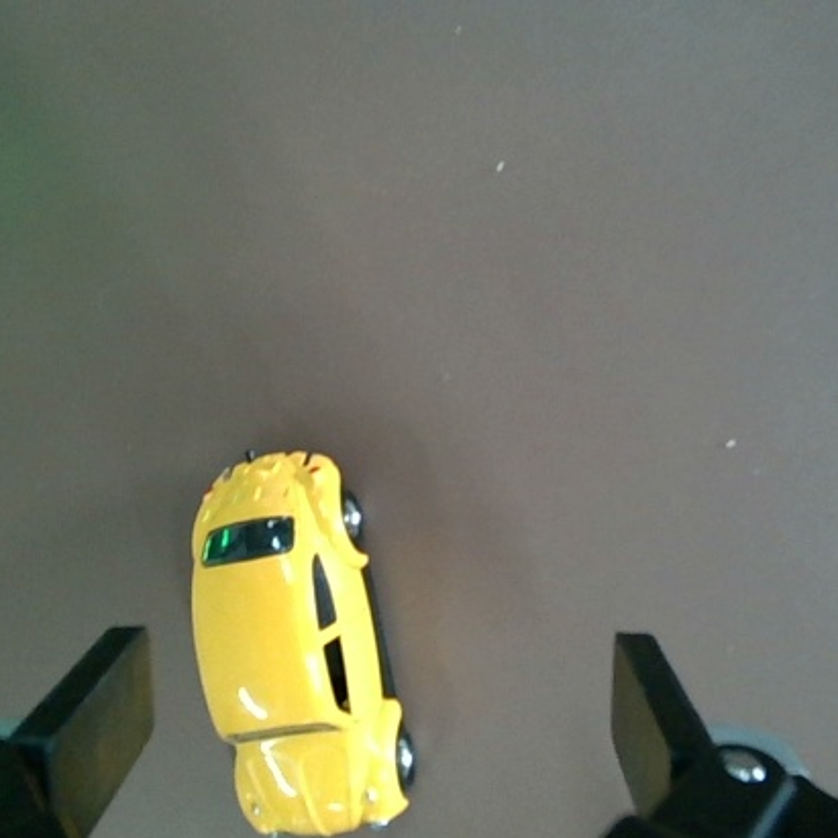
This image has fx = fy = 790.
the car at 292,645 left/right from fingers:
2.7 cm to the left.
